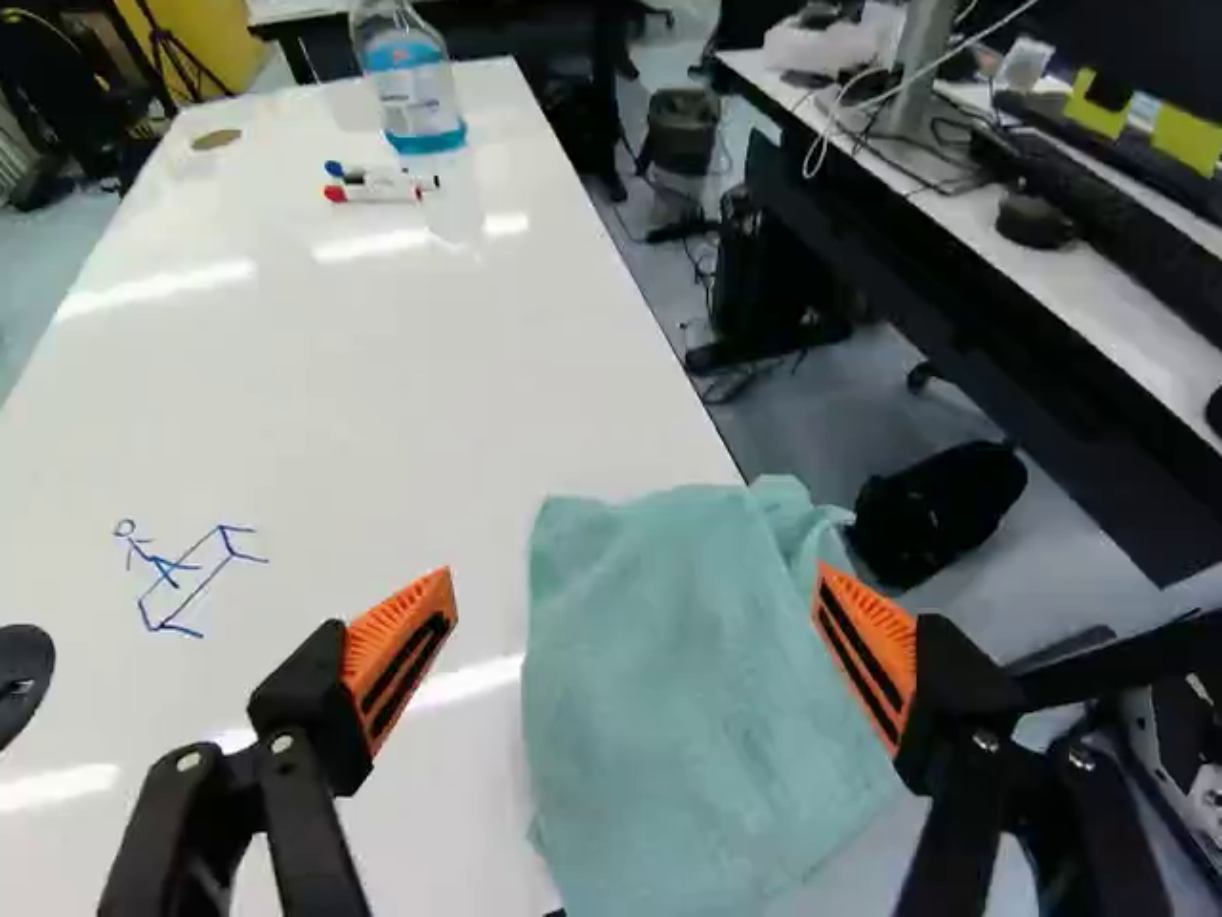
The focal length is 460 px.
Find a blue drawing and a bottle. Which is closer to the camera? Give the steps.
Blue drawing: at (176, 574), depth ≈ 29.7 cm
Bottle: at (401, 48), depth ≈ 54.1 cm
Comparison: 29.7 < 54.1
Closer: blue drawing
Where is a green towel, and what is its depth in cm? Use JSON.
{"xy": [707, 759], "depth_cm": 19.9}
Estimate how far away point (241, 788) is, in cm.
10.1
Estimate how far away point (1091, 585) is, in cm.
110.6
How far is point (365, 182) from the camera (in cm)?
56.8
